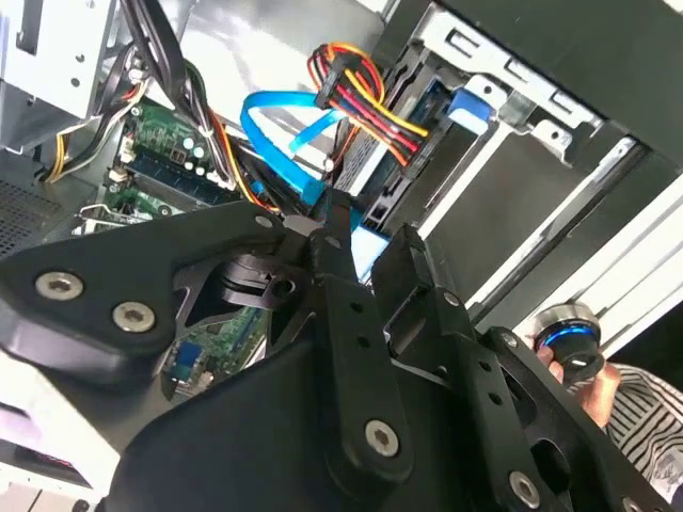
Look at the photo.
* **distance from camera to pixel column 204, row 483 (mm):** 53
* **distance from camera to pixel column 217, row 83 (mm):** 318
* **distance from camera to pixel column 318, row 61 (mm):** 181
